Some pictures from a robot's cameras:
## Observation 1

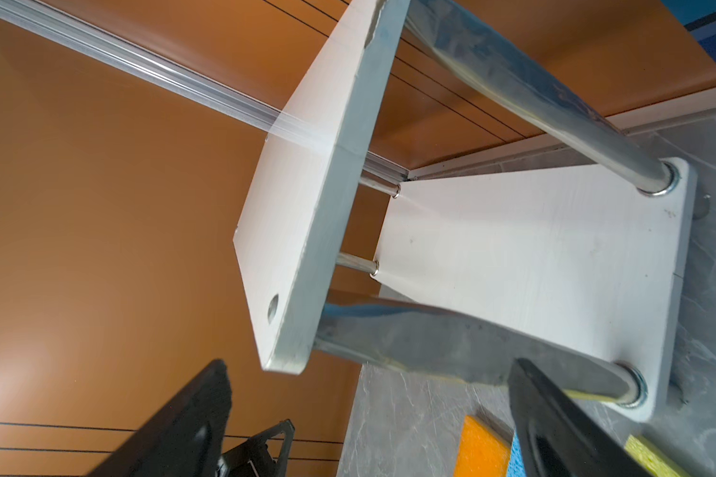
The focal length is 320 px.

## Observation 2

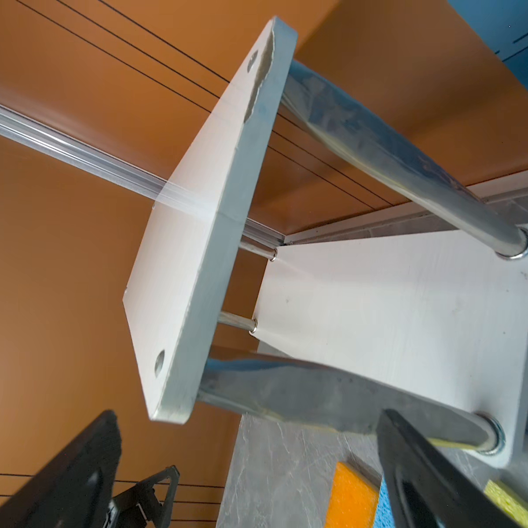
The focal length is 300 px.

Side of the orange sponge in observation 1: right.
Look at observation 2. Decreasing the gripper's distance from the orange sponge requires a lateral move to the right.
